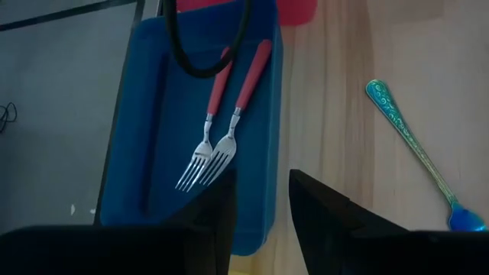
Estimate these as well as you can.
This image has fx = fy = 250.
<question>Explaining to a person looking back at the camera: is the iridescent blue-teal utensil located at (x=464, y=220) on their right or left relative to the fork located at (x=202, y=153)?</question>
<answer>left</answer>
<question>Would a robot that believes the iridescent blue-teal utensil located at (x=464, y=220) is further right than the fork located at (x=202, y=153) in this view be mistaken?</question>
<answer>no</answer>
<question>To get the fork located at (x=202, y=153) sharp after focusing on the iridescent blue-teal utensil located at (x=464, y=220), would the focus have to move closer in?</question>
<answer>no</answer>
